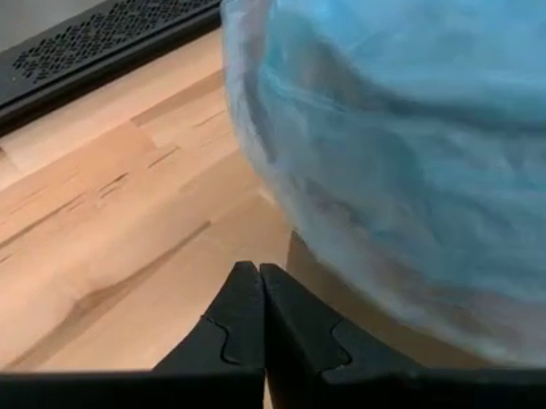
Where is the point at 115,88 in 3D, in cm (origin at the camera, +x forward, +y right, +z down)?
(39.9, -15.1, -11.2)

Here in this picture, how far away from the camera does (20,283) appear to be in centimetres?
28.3

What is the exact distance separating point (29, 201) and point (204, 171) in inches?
5.60

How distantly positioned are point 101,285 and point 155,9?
26.34 inches

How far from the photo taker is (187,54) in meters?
0.436

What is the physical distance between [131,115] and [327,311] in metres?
0.351

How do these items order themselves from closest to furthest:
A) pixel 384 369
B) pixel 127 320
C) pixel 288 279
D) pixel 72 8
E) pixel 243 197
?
1. pixel 384 369
2. pixel 288 279
3. pixel 127 320
4. pixel 243 197
5. pixel 72 8

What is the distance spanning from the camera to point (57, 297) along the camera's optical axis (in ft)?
0.926

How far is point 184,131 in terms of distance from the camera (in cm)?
37.9

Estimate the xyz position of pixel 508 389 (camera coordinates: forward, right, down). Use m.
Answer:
(0.038, 0.019, 0.015)

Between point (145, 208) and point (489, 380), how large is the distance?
0.317 meters

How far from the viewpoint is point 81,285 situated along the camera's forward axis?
0.289 m

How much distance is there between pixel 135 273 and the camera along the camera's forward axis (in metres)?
0.299

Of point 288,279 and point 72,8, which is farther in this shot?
point 72,8

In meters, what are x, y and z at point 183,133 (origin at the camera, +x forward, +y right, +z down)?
(0.378, -0.081, -0.064)

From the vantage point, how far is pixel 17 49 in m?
0.692

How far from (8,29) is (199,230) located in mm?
1786

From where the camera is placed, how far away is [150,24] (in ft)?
2.509

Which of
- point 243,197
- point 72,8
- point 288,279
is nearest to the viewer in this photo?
point 288,279

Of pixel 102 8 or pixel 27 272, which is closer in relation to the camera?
pixel 27 272

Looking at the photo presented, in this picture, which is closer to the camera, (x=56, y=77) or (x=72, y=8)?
(x=56, y=77)

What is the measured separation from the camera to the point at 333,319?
0.242 ft

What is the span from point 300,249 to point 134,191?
140 millimetres
